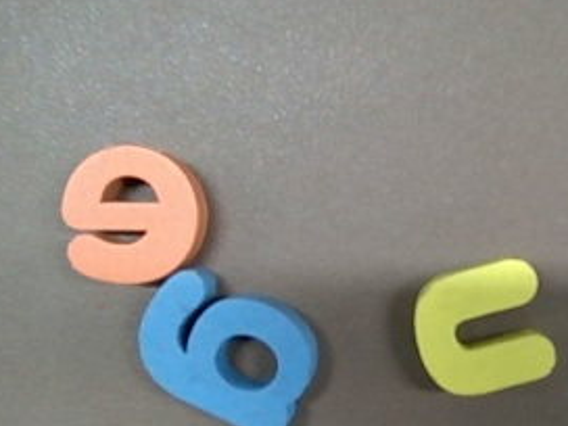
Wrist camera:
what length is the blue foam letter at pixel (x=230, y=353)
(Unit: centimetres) close to 3.4 centimetres
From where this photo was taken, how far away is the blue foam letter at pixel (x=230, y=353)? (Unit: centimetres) The camera is 15.7 centimetres from the blue foam letter at pixel (x=230, y=353).
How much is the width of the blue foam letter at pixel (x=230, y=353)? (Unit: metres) 0.023 metres
